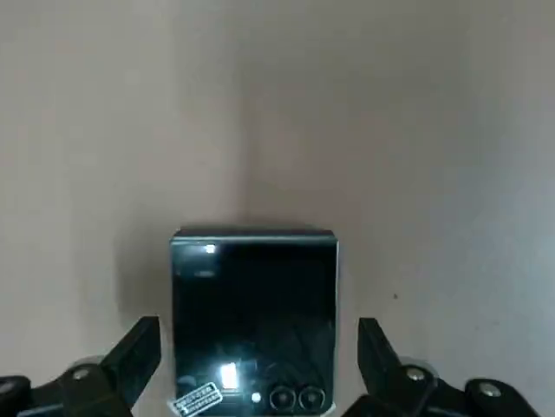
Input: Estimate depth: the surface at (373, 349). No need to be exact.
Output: ~11 cm
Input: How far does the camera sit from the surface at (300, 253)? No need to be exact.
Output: ~14 cm
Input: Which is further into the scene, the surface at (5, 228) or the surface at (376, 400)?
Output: the surface at (5, 228)
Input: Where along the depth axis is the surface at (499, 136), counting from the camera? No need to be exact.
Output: ~15 cm
